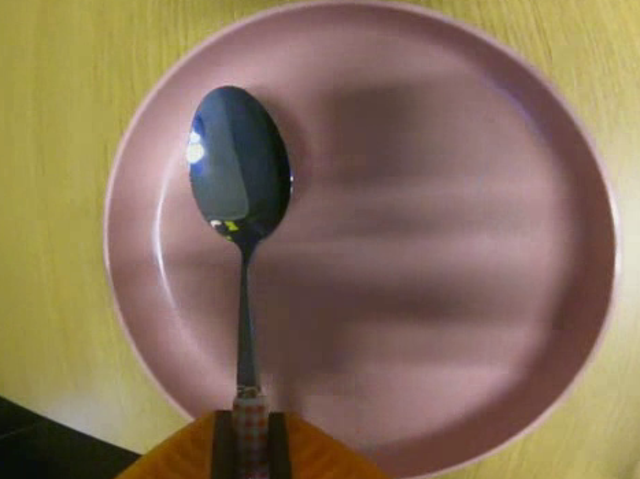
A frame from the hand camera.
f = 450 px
Which one is closer up, the pink plate near x=466, y=341 or the round wooden table near x=52, y=122? Reply in plain English.
Pretty sure it's the pink plate.
For this image, determine the depth of the surface at x=328, y=111. Measure in mm. Reply in plain English.
The camera is 171 millimeters from the surface at x=328, y=111.
What's the depth of the surface at x=585, y=397 in this frame, in mm? Reply in plain English.
Maybe 159 millimeters.
how far away is the surface at x=528, y=389 from the camera in this shot
Measure in mm. Reply in plain English.
Maybe 146 millimeters.
